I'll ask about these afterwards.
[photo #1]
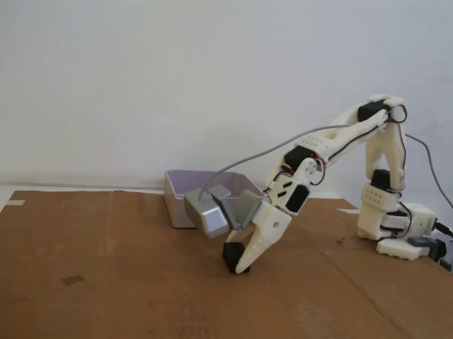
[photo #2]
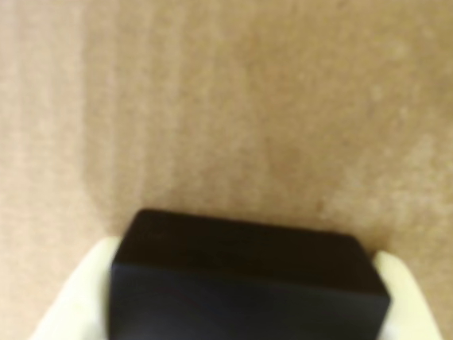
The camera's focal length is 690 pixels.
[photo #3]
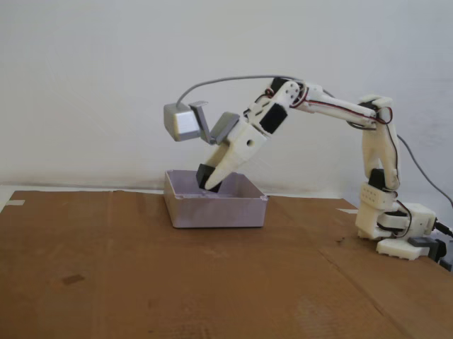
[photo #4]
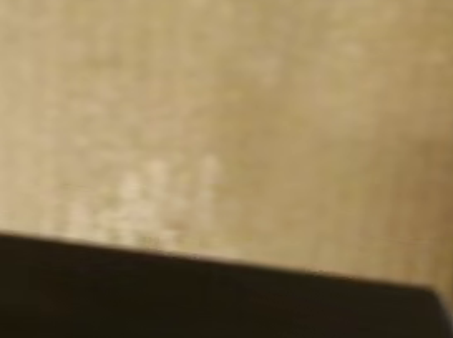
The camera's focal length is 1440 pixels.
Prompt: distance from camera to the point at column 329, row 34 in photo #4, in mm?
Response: I'd estimate 244 mm.

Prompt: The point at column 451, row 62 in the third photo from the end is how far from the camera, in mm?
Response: Maybe 92 mm.

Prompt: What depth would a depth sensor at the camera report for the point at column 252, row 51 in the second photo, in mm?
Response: The camera is 92 mm from the point at column 252, row 51 in the second photo.

